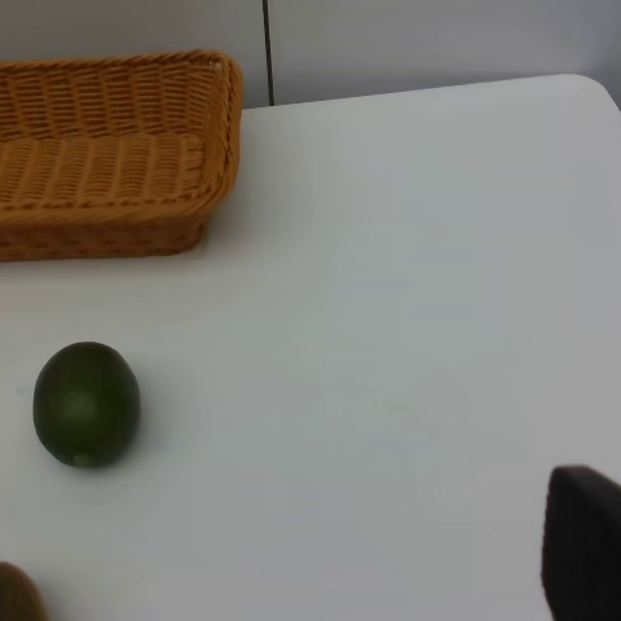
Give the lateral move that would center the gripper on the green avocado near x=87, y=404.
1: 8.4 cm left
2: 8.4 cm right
1

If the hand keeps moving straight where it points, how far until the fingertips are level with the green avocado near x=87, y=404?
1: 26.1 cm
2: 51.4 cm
1

